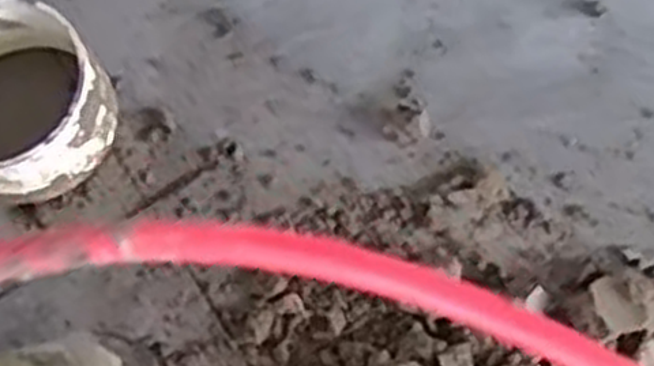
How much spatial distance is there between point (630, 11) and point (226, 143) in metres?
0.269

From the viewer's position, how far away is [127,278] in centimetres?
64.0

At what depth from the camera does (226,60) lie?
67.6 cm

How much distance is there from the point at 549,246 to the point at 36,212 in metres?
0.314

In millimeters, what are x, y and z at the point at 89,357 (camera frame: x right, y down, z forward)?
(-126, 92, 561)

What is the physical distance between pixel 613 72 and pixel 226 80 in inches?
9.61

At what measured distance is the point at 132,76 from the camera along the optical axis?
68.4 cm

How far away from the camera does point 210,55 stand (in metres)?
0.679

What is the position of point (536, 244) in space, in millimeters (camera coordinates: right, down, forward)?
(125, 37, 624)

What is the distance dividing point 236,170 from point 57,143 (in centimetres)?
11.0

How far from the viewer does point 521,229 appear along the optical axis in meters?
0.626

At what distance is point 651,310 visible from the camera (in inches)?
22.96

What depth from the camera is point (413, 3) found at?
0.676 meters

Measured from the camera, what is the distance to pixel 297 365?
0.605 meters

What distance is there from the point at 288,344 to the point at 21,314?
0.168 metres

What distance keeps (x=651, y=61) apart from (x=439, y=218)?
169 mm

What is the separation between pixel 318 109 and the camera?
658 millimetres

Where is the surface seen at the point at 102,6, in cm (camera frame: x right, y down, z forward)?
(-14.7, -11.7, 70.0)
